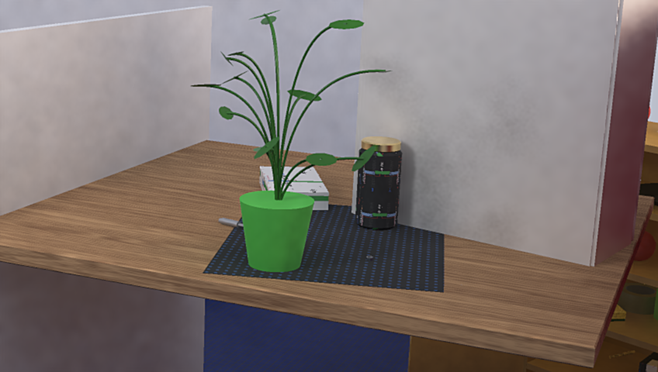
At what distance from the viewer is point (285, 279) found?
1.600 meters

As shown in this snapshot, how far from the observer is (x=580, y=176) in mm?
1718

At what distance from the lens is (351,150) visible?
5693 mm

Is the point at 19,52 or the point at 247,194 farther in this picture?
the point at 19,52

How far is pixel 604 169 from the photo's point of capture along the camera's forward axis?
169.9 centimetres

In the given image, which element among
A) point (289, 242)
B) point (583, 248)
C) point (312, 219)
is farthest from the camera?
point (312, 219)

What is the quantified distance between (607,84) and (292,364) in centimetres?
184.1

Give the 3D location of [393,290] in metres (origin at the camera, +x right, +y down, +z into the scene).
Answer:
(0.092, 0.149, 1.578)

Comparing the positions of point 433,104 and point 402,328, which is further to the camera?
point 433,104

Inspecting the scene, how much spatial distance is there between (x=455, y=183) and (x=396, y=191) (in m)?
0.102

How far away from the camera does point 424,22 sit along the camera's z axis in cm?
182.8

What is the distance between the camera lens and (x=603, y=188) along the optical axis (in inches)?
67.20

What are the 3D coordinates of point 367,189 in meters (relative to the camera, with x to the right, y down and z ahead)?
(0.064, 0.006, 1.858)

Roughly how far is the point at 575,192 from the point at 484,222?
0.554 feet

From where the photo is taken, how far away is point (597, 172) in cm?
170.2

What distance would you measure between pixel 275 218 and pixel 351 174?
692mm

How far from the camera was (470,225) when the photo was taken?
184.3cm
